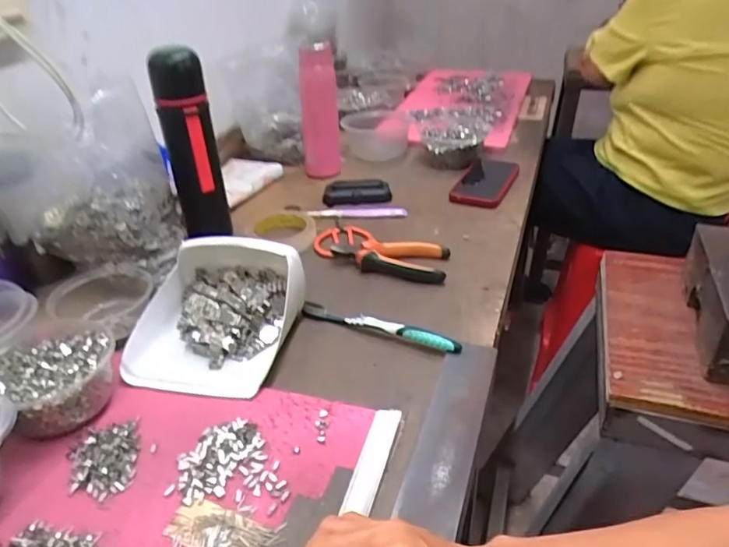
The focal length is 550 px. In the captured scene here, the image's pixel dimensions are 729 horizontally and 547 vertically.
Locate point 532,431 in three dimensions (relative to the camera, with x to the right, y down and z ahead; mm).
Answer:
(304, 286, 996)

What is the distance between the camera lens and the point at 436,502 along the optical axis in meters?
0.423

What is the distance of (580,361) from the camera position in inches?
34.75

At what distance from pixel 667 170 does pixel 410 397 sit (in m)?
0.898

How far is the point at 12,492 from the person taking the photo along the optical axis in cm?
43.4

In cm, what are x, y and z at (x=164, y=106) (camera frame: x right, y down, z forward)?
(-24.3, -20.3, 67.0)

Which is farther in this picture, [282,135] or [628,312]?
[282,135]

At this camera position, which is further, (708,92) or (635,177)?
(635,177)

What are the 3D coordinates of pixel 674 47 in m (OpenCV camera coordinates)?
(0.591, -0.430, 1.050)

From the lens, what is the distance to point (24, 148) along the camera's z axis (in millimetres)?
590

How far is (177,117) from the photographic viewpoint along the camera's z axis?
26.56 inches

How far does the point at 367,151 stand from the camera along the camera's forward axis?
1030mm

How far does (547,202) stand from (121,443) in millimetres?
1064

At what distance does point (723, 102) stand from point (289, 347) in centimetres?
101.3

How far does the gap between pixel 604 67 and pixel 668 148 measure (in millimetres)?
222

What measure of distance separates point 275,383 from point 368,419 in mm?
106

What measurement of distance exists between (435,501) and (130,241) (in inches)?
17.67

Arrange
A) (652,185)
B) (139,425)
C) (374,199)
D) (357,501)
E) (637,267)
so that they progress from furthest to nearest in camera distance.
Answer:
(652,185), (374,199), (637,267), (139,425), (357,501)

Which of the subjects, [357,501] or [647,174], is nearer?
[357,501]

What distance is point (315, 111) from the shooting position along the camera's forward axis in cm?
95.7

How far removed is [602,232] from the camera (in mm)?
1321

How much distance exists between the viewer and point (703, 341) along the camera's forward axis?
59.4 centimetres

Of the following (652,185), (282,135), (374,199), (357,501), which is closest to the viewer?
(357,501)
